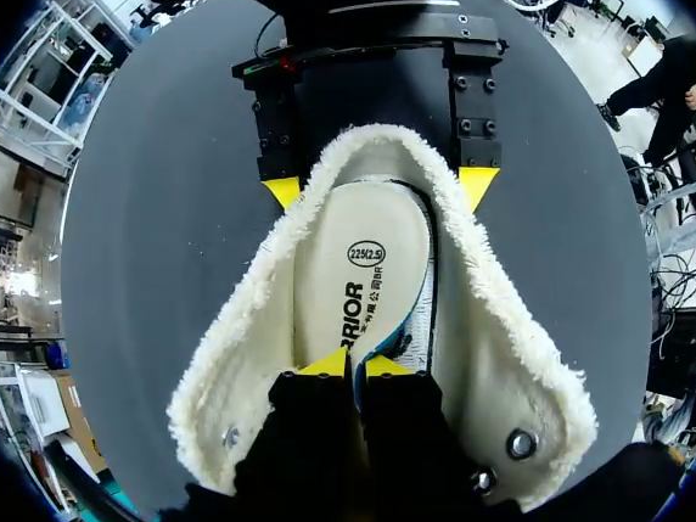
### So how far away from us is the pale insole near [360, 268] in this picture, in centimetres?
Its depth is about 10.5cm.

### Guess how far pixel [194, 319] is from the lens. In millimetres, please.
It's about 151mm away.

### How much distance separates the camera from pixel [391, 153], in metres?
Maybe 0.106m.

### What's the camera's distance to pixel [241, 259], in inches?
I'd say 5.9in.

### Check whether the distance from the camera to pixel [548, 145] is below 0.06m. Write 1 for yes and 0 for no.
0

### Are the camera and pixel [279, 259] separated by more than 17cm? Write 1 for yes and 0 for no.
0

